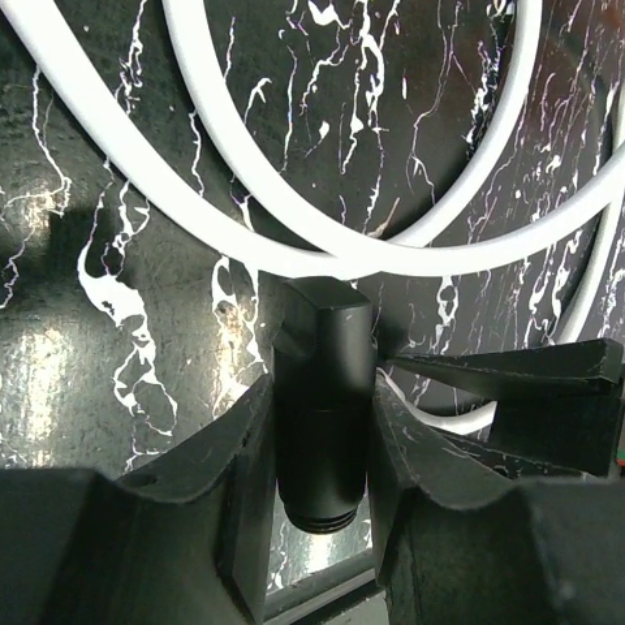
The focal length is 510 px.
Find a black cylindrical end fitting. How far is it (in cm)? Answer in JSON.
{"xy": [323, 350], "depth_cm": 11.2}
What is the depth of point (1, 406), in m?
0.175
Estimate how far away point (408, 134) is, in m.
0.275
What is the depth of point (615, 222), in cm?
45.9
